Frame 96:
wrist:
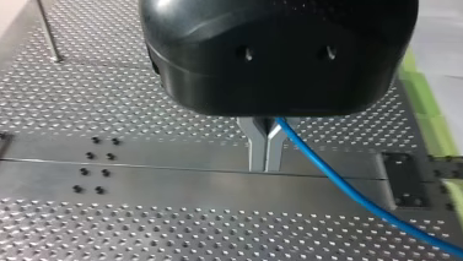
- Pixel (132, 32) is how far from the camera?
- 78.4 centimeters
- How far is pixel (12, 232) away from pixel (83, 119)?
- 20.5 centimeters
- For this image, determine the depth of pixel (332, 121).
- 63.6 centimeters
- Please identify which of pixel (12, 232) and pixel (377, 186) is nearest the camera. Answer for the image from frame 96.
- pixel (12, 232)
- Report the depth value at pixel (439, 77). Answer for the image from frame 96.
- 73.6 centimeters
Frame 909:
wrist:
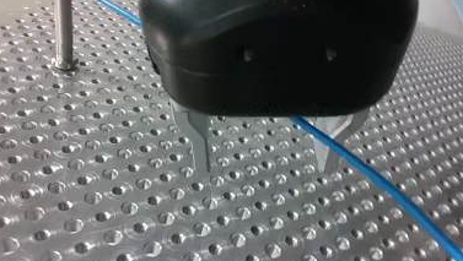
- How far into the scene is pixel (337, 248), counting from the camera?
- 21.1 centimeters
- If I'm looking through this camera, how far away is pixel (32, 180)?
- 20.0 centimeters
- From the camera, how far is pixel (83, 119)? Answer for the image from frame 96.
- 61.2 centimeters
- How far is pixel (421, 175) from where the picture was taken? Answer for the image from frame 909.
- 29.1 centimeters
